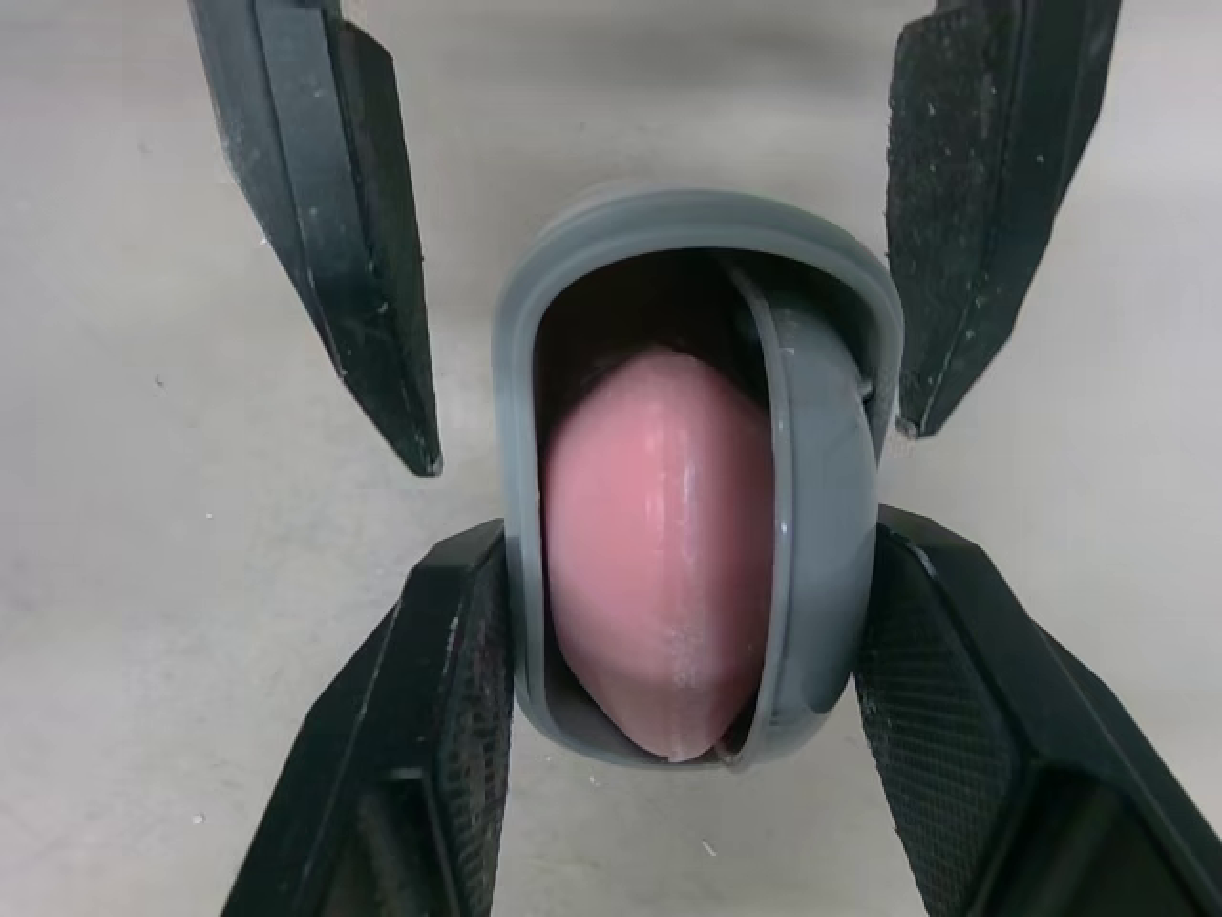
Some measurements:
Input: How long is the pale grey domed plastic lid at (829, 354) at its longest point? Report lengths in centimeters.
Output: 6.0
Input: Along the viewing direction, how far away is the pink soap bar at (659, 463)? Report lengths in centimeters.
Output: 6.7
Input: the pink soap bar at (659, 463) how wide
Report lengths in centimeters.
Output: 2.2
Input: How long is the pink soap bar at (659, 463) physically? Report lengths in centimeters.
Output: 4.0
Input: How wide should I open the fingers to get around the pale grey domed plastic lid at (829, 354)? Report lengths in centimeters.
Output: 3.7
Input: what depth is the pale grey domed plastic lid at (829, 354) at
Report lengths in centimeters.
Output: 7.4
